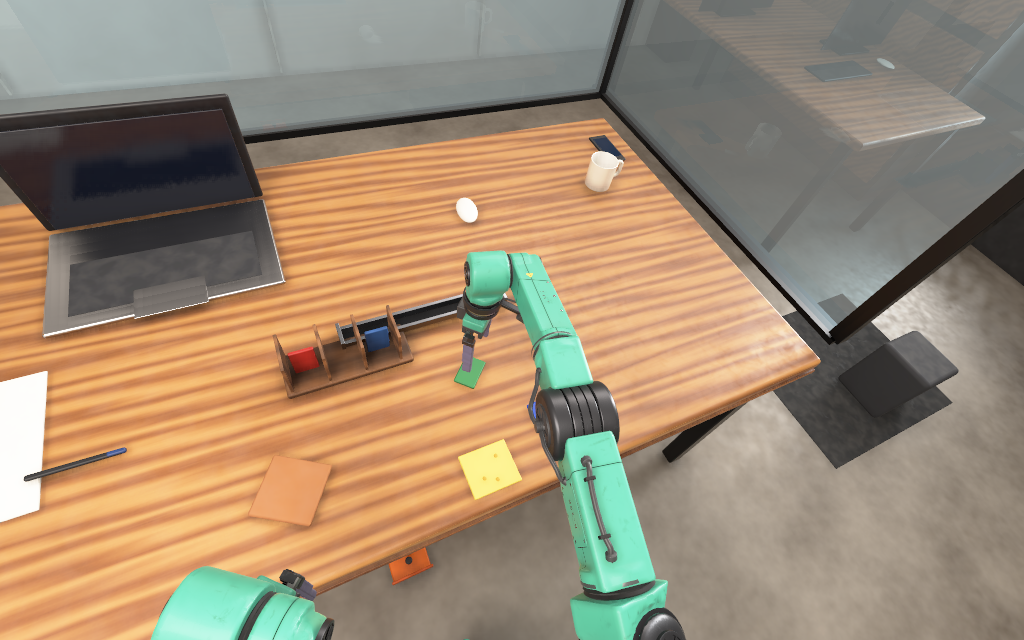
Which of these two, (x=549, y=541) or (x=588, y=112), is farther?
(x=588, y=112)

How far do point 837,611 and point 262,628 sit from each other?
6.313 feet

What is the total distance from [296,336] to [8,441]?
496 mm

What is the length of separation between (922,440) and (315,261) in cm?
248.4

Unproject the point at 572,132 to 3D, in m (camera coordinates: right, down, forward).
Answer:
(0.209, -0.649, 1.659)

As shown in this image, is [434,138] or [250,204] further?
[434,138]

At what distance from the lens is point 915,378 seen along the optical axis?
1.867 m

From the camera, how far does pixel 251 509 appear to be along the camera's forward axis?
0.831 meters

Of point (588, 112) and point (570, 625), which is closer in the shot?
point (570, 625)

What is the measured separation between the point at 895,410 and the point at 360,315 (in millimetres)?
2308

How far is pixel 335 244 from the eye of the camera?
3.993 ft

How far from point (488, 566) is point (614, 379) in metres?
0.843

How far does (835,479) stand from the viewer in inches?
74.06

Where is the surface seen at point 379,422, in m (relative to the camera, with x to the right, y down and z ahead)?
(-0.266, 0.206, 0.962)

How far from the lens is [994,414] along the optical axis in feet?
7.156

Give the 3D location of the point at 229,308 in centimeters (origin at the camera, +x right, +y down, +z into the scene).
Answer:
(-62.9, -2.6, 106.7)

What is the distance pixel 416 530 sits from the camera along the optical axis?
85.6 centimetres

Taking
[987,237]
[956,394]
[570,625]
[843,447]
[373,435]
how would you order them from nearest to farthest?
[373,435], [570,625], [843,447], [956,394], [987,237]

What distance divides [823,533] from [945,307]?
65.43 inches

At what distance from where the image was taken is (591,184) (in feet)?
4.828

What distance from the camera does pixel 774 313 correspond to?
1.290 meters

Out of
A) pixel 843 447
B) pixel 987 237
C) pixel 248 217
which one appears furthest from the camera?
pixel 987 237

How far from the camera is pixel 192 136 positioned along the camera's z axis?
3.487 ft
